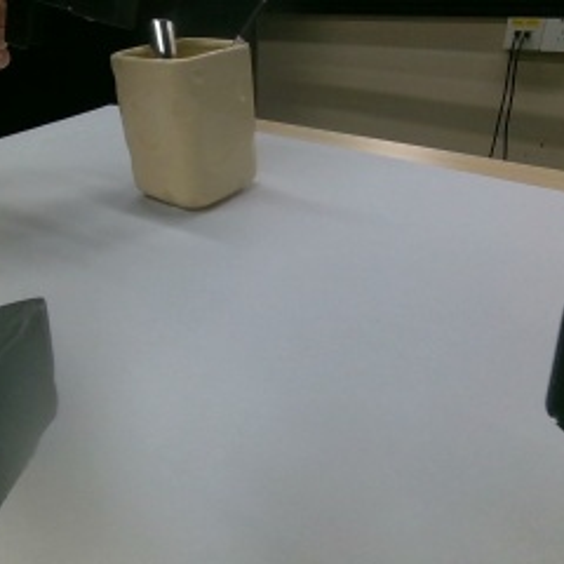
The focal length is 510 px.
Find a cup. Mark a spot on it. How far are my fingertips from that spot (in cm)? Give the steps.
Where the fingertips would meet: pixel (293, 320), depth ≈ 11.2 cm
Cup: pixel (189, 121), depth ≈ 34.5 cm
Ahead = object depth − fingertip depth = 34.5 − 11.2 = 23.3 cm
Right of the fingertips ≈ -5.2 cm
Down from the fingertips ≈ -11.8 cm
Total distance = √(ahead² + right² + down²) = √(23.3² + (-5.2)² + (-11.8)²) = 26.6 cm
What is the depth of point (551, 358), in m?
0.228
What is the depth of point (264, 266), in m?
0.313
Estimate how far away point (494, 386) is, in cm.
21.6
